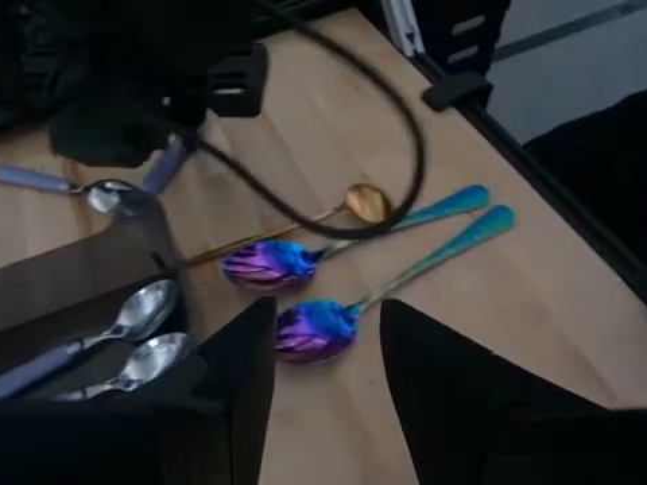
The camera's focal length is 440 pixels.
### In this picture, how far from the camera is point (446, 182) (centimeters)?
The camera is 34.6 centimeters from point (446, 182).

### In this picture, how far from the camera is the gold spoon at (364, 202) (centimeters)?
The camera is 32.8 centimeters from the gold spoon at (364, 202).

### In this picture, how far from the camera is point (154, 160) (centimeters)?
The camera is 37.8 centimeters from point (154, 160).

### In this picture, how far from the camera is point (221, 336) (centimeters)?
The camera is 8.0 centimeters from point (221, 336).

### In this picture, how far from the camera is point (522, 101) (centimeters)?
The camera is 158.7 centimeters from point (522, 101).

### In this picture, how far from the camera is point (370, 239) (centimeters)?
The camera is 32.1 centimeters from point (370, 239).

